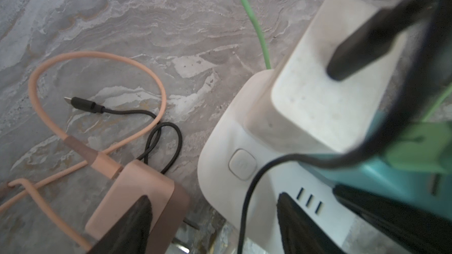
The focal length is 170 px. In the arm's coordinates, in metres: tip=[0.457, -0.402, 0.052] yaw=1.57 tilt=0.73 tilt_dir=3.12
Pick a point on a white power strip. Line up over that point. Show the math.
White power strip: at (217, 160)
Spot straight below the gripper: (212, 201)
Error right in the picture ~ 0.003 m
Error up in the picture ~ 0.021 m
Picture right, in the arm's axes = (cos(yaw), sin(yaw)) = (cos(1.57), sin(1.57)) = (0.001, 1.000)
Picture up, in the arm's axes = (-sin(yaw), cos(yaw)) = (-1.000, 0.001)
Move = error right * picture right + error up * picture up = 0.003 * (0.001, 1.000) + 0.021 * (-1.000, 0.001) = (-0.021, 0.003) m
New position = tip + move = (0.457, -0.402) + (-0.021, 0.003) = (0.436, -0.399) m
Length of the move = sqrt((-0.021)**2 + 0.003**2) = 0.021 m
Lined up before moving (within 0.02 m)? 0.021 >= 0.02, so no
